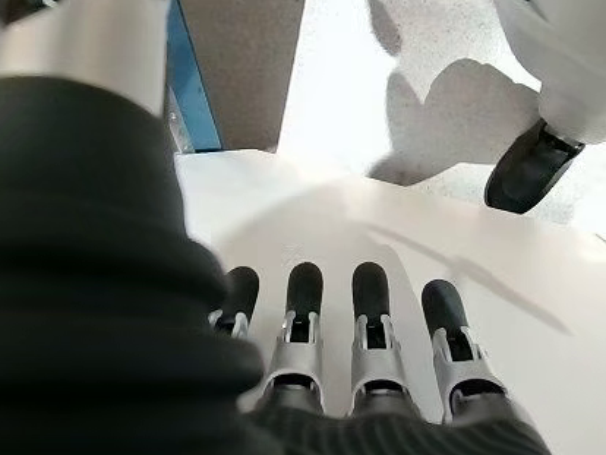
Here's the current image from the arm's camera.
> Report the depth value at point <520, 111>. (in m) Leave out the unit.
0.536
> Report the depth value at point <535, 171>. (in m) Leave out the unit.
0.506
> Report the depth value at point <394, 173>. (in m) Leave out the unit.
0.600
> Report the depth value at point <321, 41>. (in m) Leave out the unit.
0.571
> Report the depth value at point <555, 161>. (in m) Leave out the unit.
0.492
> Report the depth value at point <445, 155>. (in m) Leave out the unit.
0.574
